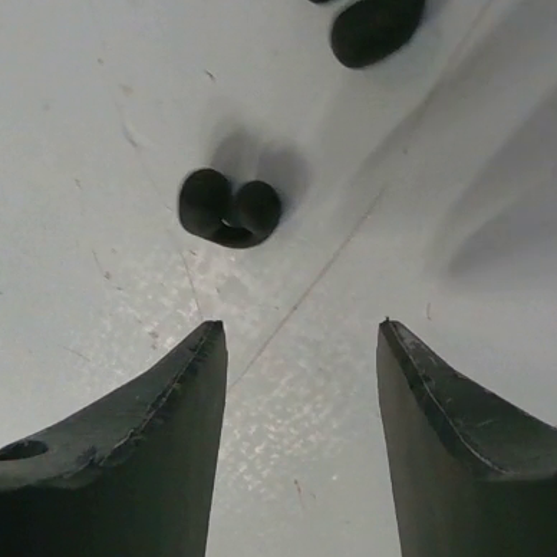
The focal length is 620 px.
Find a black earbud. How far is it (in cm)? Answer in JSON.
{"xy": [228, 218], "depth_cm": 16.2}
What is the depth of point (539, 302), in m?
0.147
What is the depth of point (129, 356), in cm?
21.6
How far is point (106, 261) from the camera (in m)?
0.198
